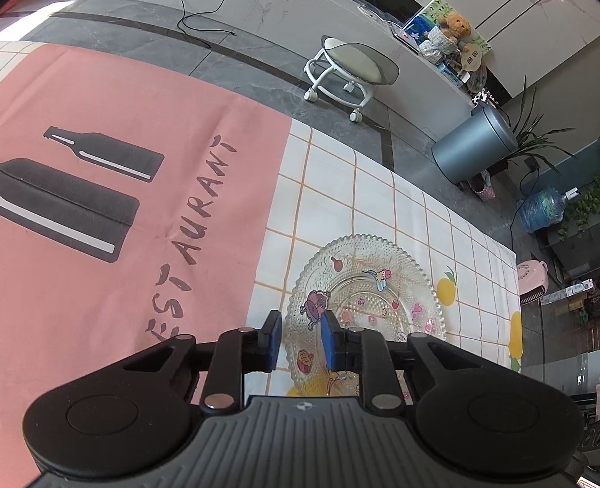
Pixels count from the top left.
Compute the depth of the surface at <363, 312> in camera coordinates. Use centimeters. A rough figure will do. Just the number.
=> 20
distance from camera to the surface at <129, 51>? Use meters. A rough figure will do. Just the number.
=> 0.65
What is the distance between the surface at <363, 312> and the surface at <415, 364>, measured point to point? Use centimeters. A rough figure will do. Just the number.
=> 12
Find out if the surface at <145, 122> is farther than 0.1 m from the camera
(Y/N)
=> Y
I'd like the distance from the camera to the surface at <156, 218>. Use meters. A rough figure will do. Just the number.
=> 0.16
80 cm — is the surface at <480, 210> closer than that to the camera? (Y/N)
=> N
